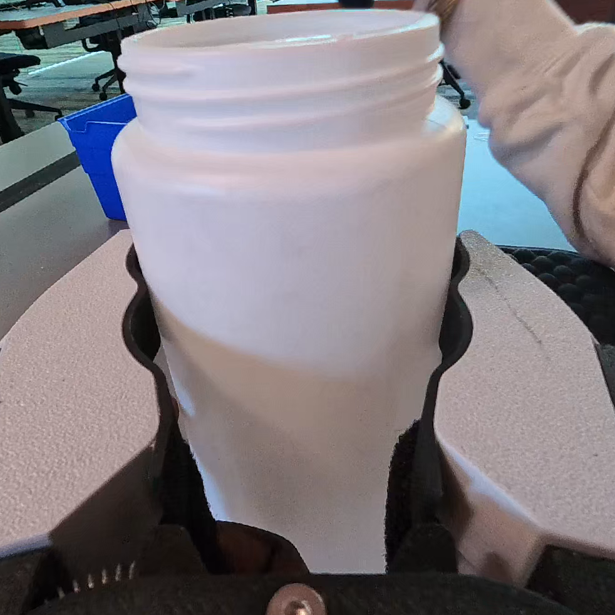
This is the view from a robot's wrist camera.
Say how far the white bottle at 289,228 is from point 446,537.
Answer: about 0.05m
What distance is there between point 587,466 and point 330,114?
Answer: about 0.06m
Point 587,466 is how far from the camera?
Answer: about 0.07m
Distance, point 141,368 to point 237,165?
Answer: about 0.04m
Could you estimate how far the white bottle at 289,228 is from the camera?
Answer: about 0.08m
Let me know whether point 237,165 is farther from the camera than 0.12m. Yes or no?
Answer: no
What is the distance between the camera and point 252,190?
Answer: about 0.07m
Depth estimate for point 141,368, please.
Answer: about 0.08m
